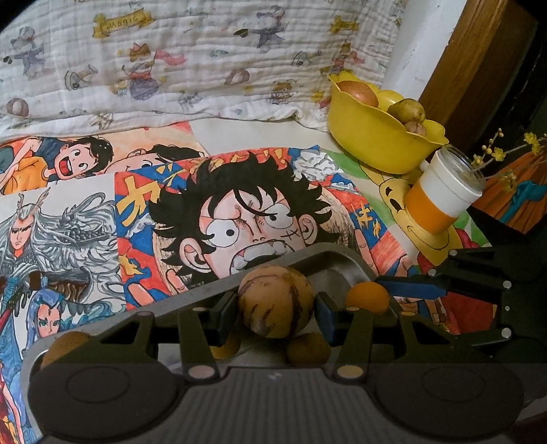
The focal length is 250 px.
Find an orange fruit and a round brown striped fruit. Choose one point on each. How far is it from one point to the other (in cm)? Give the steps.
Orange fruit: pixel (368, 297), depth ≈ 17.6 cm
Round brown striped fruit: pixel (277, 300), depth ≈ 14.3 cm
Offset across the image ≈ 6.9 cm
Depth offset = 17.6 − 14.3 = 3.3 cm
Distance = √(offset across the image² + depth offset²) = √(6.9² + 3.3²) = 7.6 cm
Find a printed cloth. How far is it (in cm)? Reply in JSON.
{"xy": [205, 58], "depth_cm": 25.3}
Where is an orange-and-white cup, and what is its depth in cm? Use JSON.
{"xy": [442, 194], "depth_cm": 26.0}
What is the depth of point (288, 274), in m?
0.15
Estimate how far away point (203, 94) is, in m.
0.30
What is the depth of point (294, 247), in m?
0.23
